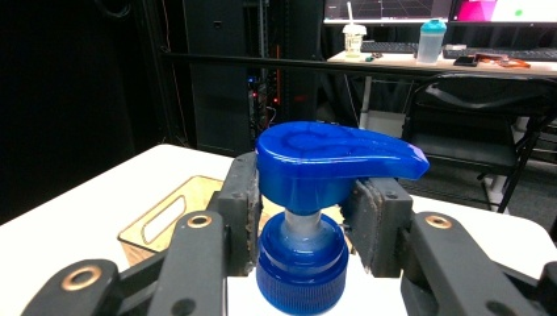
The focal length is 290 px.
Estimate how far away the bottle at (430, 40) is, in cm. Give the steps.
Physical size ~ 8.0 cm
Opposite edges: (419, 39), (441, 42)
Apparent size = sqrt((441 - 419)**2 + (42 - 39)**2) = 22 px
Depth = focal length * physical size / apparent size = 290 * 8.0 / 22 = 105.5 cm
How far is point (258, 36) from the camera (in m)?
2.063
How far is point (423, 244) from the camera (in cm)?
6.3
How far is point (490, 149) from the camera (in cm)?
112.4
